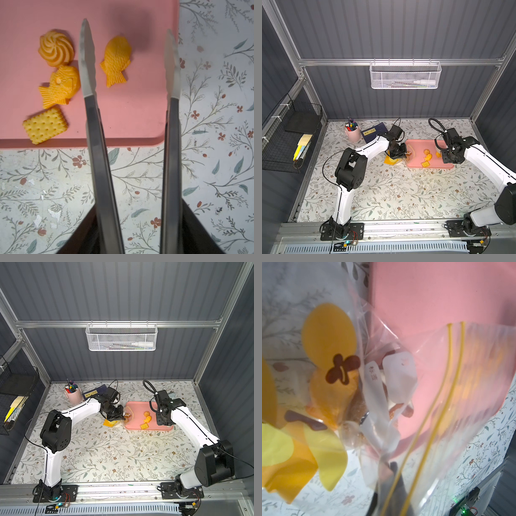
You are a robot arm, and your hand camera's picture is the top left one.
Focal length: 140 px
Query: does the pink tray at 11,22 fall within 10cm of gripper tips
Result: No
